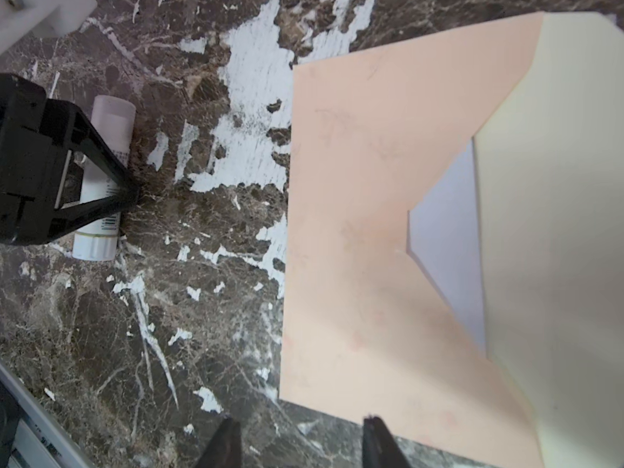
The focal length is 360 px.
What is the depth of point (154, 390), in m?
0.225
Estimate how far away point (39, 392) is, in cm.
28.3
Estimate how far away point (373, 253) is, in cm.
16.5
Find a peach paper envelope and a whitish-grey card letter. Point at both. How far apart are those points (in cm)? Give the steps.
Peach paper envelope: pixel (373, 212), depth ≈ 16.7 cm
Whitish-grey card letter: pixel (448, 235), depth ≈ 15.0 cm
Gap across the image ≈ 2.9 cm
Depth gap = 16.7 - 15.0 = 1.7 cm
Total distance = √(gap across the image² + depth gap²) = √(2.9² + 1.7²) = 3.4 cm
